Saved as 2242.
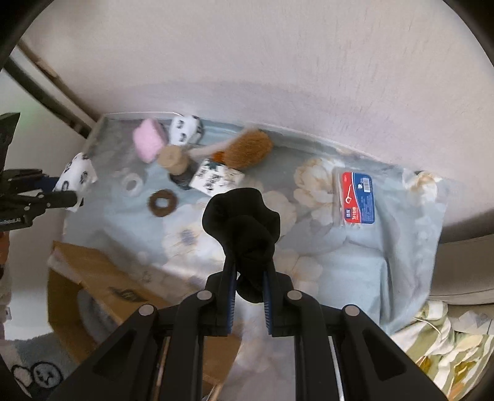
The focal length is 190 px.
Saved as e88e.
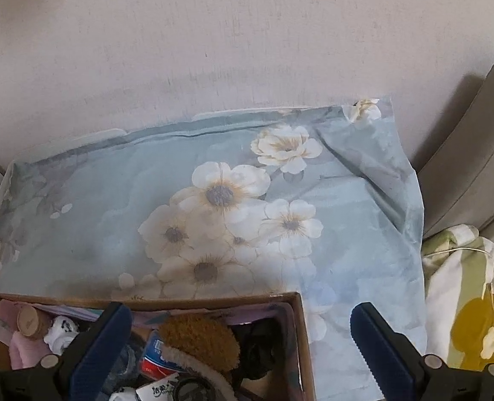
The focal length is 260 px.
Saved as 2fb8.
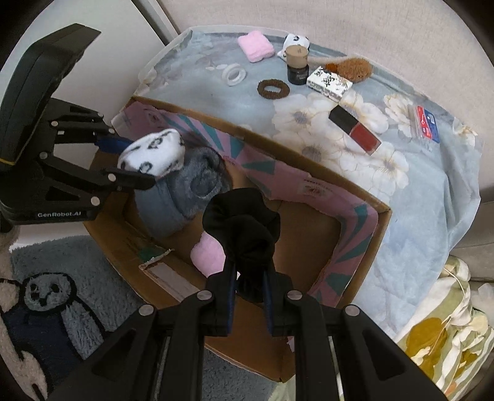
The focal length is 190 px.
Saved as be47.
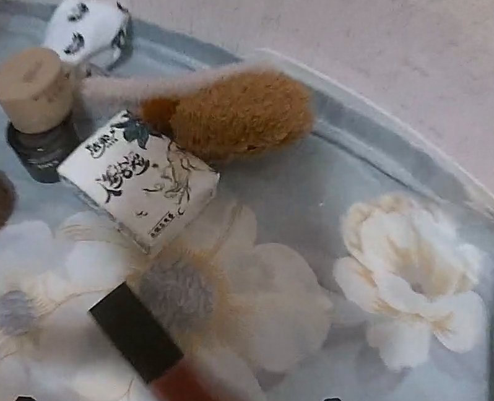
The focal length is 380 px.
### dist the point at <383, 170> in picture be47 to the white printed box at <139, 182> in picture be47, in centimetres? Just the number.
12.3

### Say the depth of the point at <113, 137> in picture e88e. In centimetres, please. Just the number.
36.9

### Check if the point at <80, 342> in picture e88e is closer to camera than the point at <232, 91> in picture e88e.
yes

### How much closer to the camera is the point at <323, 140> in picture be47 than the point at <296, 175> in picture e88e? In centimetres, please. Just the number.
13.1

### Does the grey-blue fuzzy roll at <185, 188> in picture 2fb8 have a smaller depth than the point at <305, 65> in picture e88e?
yes

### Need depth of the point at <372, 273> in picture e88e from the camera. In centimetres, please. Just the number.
26.4

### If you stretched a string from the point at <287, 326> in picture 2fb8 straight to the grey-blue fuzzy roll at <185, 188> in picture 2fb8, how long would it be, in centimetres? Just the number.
18.1

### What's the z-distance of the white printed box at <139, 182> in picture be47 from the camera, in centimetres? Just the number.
15.3

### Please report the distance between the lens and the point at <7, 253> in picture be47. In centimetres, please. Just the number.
14.7

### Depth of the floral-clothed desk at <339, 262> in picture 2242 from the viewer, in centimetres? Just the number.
20.0

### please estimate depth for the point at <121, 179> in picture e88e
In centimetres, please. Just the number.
34.2

